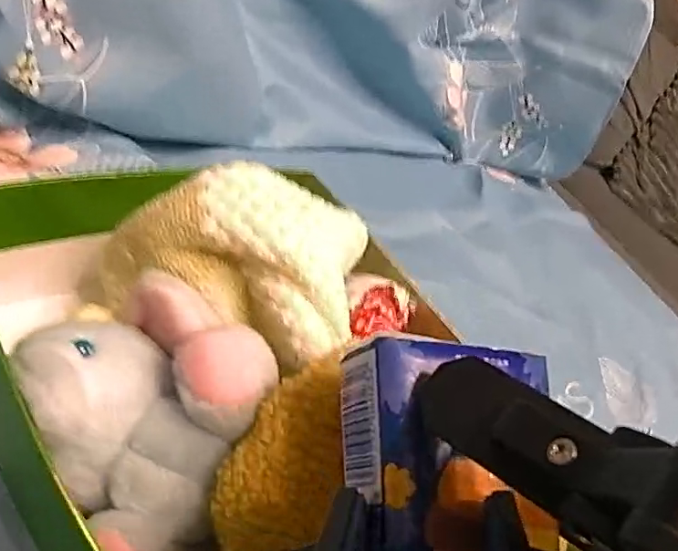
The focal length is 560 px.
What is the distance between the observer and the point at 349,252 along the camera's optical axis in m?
0.21

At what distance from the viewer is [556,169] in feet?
2.31

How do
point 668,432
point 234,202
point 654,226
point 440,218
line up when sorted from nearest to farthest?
point 234,202
point 668,432
point 440,218
point 654,226

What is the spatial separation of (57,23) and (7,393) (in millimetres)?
263

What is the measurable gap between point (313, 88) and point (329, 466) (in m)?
0.41

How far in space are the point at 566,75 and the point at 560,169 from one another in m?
0.15

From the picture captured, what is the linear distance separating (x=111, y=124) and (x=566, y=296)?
1.398 ft

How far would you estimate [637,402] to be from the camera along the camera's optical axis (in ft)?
1.39

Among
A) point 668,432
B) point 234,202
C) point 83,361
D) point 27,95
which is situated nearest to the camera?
point 83,361

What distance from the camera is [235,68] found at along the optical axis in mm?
405

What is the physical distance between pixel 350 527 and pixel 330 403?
5.2 centimetres

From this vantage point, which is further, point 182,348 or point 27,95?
point 27,95

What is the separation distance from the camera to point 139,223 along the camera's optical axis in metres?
0.20

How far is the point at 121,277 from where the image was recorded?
210 millimetres

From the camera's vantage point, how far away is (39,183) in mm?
202

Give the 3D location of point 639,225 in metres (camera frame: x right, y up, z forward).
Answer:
(0.564, 0.112, 0.958)

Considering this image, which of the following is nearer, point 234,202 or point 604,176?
point 234,202

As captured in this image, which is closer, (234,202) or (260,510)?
(260,510)

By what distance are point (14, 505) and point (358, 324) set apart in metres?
0.17

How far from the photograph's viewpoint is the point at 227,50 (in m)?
0.39

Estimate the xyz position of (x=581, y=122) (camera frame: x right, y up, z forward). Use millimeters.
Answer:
(287, 197, 625)

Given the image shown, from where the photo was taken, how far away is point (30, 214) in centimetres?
20.9

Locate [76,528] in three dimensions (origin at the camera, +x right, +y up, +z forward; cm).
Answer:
(-6.9, -6.0, 12.0)
